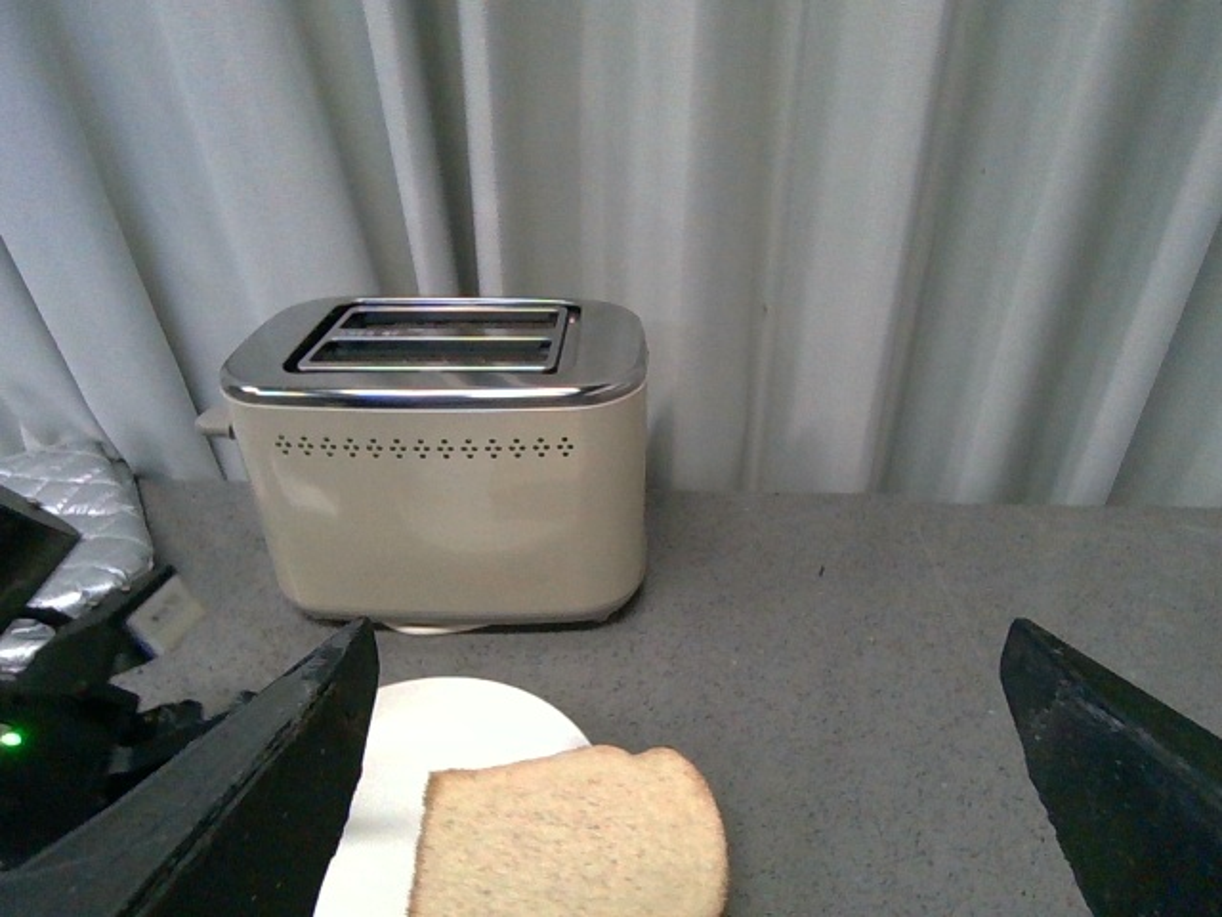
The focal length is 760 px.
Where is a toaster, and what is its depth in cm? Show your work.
Pixel: (449, 469)
Edge pixels: (245, 465), (646, 465)
Apparent span = 646 - 245 = 401 px
True span ~ 24.0 cm
Depth = focal length * true span / apparent span = 760 * 24.0 / 401 = 45.5 cm
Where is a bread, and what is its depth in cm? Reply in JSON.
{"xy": [573, 831], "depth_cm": 35.7}
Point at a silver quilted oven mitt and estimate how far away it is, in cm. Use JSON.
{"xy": [111, 535], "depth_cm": 53.9}
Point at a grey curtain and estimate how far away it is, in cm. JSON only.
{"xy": [860, 230], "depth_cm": 55.5}
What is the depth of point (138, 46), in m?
0.528
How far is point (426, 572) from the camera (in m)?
0.480
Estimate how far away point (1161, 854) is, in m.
0.074
